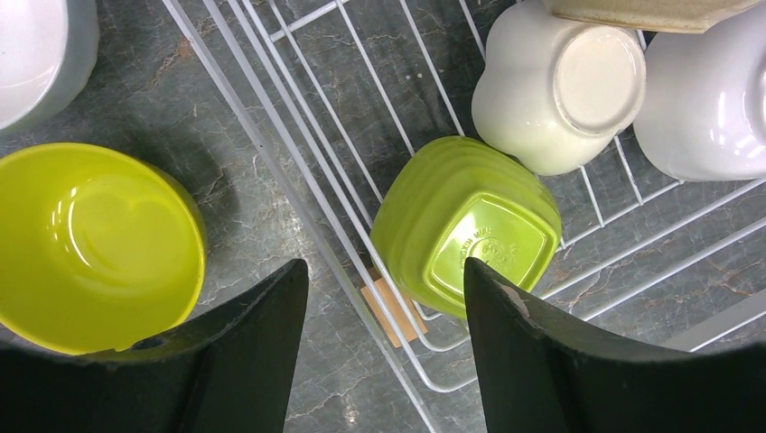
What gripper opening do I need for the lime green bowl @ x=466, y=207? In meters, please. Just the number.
0.09
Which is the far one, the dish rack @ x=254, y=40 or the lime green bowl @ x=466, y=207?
dish rack
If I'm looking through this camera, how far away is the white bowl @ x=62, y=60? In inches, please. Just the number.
6
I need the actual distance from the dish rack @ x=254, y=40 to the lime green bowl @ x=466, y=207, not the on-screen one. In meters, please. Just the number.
0.16
